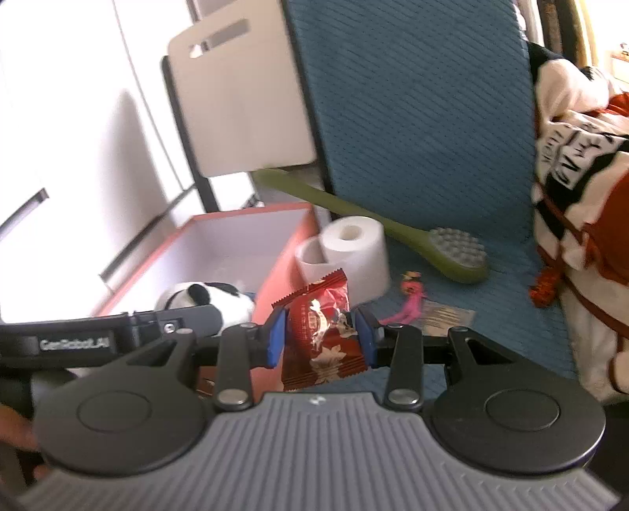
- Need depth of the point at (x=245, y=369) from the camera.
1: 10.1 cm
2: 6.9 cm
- 2
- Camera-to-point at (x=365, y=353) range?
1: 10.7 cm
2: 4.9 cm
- 1
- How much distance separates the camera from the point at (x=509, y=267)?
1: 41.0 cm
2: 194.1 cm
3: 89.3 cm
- 1
